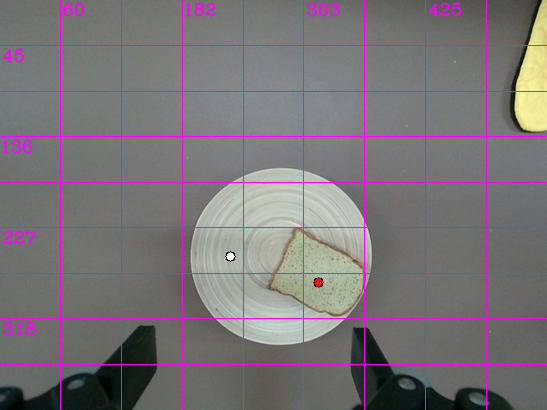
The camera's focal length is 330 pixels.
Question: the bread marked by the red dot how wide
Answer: 5.5 inches

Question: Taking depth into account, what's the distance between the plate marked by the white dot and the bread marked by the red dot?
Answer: 6.1 inches

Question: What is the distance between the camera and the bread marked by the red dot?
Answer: 21.6 inches

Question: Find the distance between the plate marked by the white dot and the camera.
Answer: 22.2 inches

